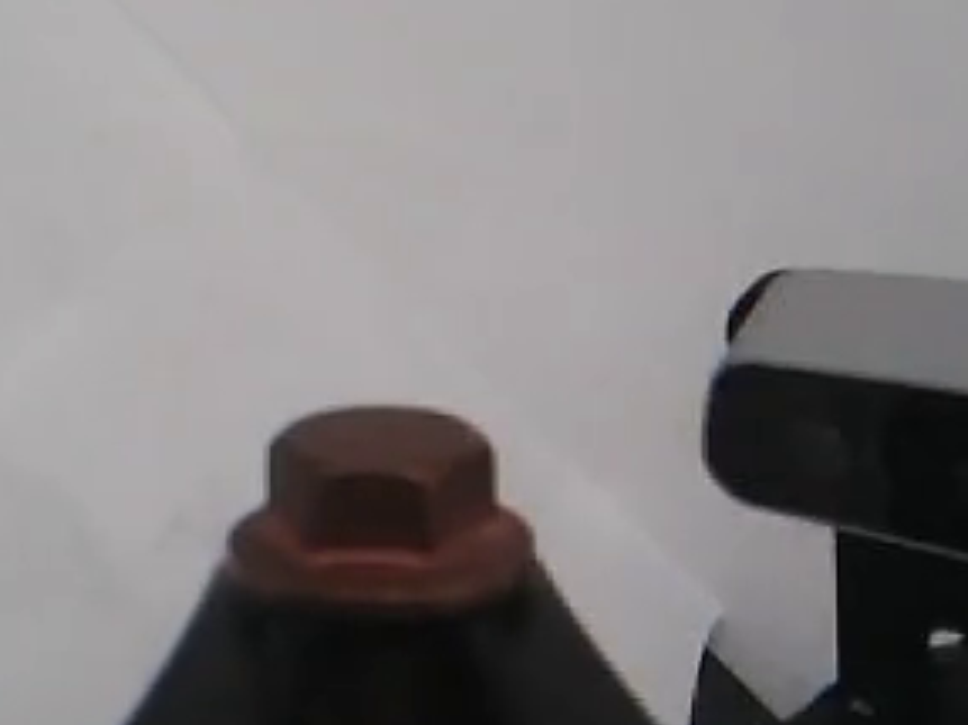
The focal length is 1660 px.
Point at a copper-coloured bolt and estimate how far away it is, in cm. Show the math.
Pixel: (379, 517)
Opposite edges: (258, 510), (507, 510)
Apparent span = 507 - 258 = 249 px
True span ≈ 1.7 cm
Depth = focal length × true span / apparent span = 1660 × 1.7 / 249 = 11.3 cm
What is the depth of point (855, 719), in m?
0.209
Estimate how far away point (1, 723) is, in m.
0.425
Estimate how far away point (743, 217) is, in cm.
57.7
